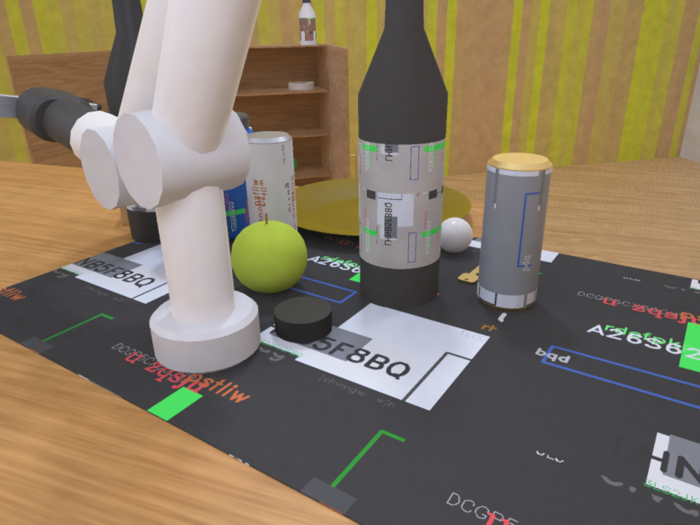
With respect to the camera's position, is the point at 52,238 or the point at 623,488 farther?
the point at 52,238

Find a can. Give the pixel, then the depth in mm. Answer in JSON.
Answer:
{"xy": [271, 178], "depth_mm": 584}

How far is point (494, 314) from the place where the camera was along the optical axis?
495mm

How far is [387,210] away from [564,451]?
0.23 meters

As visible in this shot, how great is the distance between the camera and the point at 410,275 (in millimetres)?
496

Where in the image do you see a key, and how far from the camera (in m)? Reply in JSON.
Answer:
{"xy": [469, 277], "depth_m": 0.561}

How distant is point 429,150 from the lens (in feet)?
1.50

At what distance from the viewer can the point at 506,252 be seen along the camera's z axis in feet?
1.56

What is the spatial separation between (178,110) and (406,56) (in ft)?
0.62

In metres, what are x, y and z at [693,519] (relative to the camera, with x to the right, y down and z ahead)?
(0.179, 0.134, 0.289)

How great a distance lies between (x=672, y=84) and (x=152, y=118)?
14.003 feet

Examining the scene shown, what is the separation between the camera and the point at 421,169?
46.0cm

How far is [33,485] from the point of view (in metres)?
0.32

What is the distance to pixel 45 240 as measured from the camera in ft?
2.28

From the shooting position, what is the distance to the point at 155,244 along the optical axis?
0.67 meters

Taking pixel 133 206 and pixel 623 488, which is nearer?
pixel 623 488

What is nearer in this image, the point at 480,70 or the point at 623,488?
the point at 623,488

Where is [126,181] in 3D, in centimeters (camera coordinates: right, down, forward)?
(-15.6, -5.7, 38.6)

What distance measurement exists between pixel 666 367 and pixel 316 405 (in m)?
0.26
